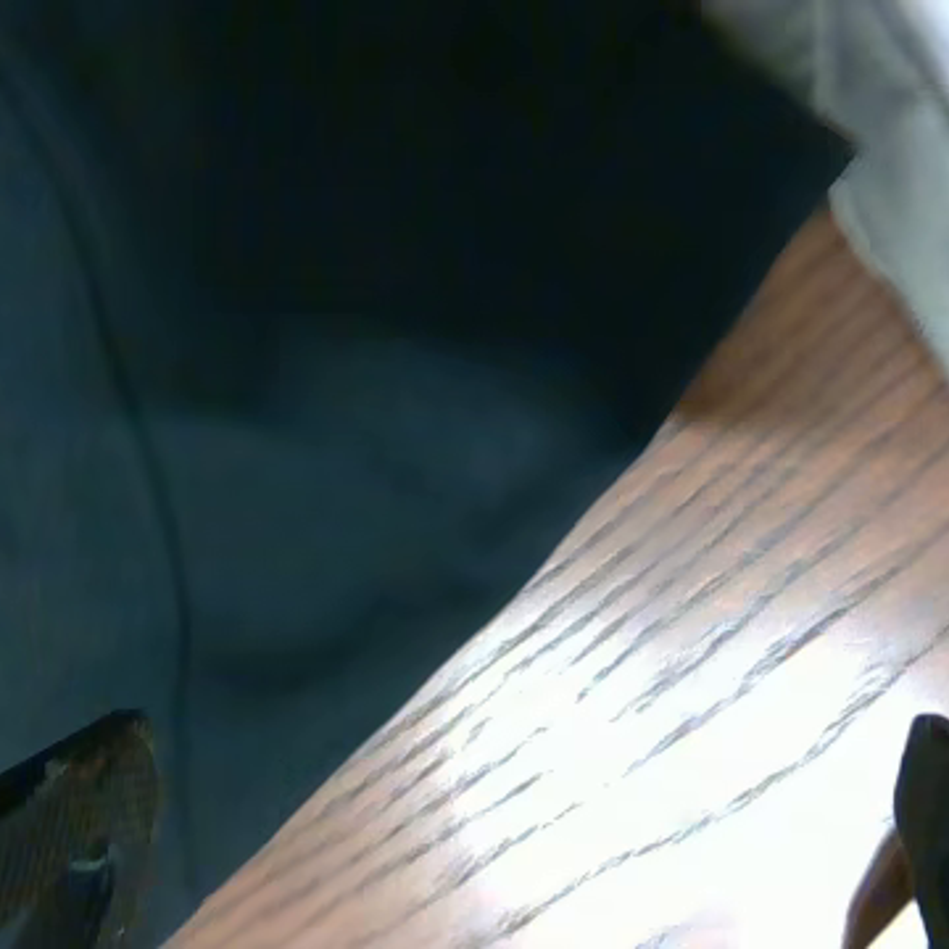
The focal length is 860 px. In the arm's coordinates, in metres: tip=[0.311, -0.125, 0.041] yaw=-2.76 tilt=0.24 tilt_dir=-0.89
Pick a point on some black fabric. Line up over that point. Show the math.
Black fabric: pixel (225, 293)
Spot straight below the gripper: (548, 614)
Gap right in the image ~ -0.053 m
Gap up in the image ~ 0.053 m
Image right, in the arm's axes = (cos(yaw), sin(yaw)) = (cos(-2.76), sin(-2.76)) = (-0.928, -0.372)
Image up, in the arm's axes = (-sin(yaw), cos(yaw)) = (0.372, -0.928)
Move = gap right * image right + gap up * image up = -0.053 * (-0.928, -0.372) + 0.053 * (0.372, -0.928) = (0.069, -0.029) m
Target = tip + move = (0.311, -0.125) + (0.069, -0.029) = (0.380, -0.154) m
Distance to move = sqrt(0.069**2 + (-0.029)**2) = 0.075 m
Lined up already (within 0.02 m)? 0.075 >= 0.02, so no
